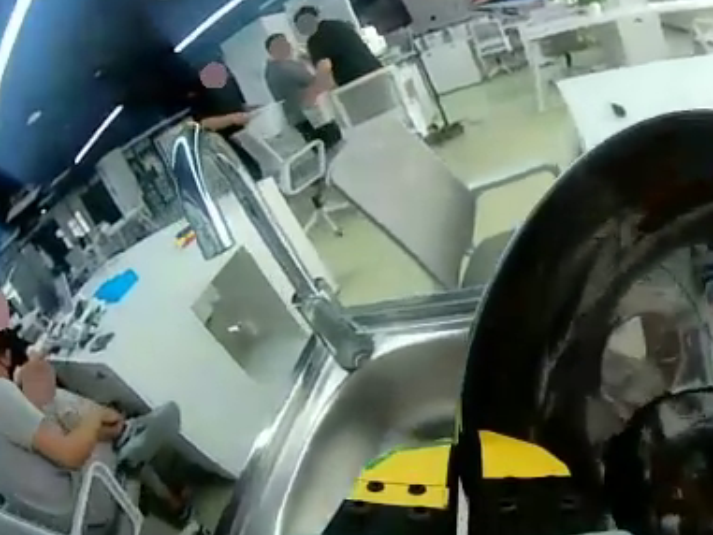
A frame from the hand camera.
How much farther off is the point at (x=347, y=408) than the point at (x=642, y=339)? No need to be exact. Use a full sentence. Seen from the camera, the point at (x=347, y=408) lies further off than the point at (x=642, y=339) by about 323 mm.
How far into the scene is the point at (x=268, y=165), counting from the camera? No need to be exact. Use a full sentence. Measured from the camera, the point at (x=268, y=165) is 2774 mm away.
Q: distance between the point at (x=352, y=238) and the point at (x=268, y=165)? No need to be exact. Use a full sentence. In the real scene, the point at (x=352, y=238) and the point at (x=268, y=165) are separated by 821 mm, point to point.
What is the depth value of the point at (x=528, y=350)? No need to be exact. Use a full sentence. Relative to the camera, the point at (x=528, y=350) sits at a depth of 120 mm.
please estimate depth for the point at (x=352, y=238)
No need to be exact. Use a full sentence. The z-distance from the camera to the point at (x=352, y=238) is 2769 mm.
